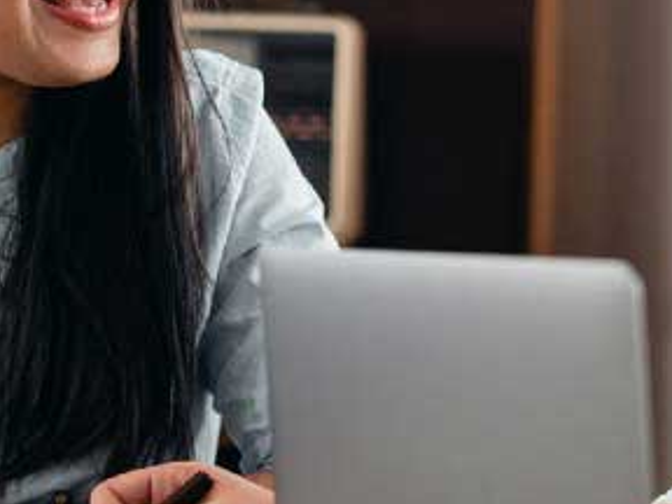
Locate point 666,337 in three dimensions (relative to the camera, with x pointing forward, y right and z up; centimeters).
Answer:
(345, 48, -13)

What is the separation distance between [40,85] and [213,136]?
5.7 inches

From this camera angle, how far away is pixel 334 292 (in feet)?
3.26

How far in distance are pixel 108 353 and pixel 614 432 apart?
77 cm

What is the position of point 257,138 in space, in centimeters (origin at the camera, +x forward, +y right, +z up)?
(173, -6, 8)

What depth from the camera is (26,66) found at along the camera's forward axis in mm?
1591

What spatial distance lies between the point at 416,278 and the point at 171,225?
696 mm

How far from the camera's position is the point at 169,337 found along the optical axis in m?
1.59

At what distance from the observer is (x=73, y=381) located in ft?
5.10

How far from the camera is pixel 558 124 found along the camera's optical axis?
3.42 metres

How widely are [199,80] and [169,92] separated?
72 millimetres

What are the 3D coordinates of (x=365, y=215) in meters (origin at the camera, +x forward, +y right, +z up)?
(3.49, 0.04, 0.05)

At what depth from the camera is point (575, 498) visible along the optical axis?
855 mm

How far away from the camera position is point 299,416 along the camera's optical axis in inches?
40.5

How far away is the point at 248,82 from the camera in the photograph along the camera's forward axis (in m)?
1.75

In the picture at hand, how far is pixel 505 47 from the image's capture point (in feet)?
11.5

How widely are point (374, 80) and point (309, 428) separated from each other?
251 centimetres
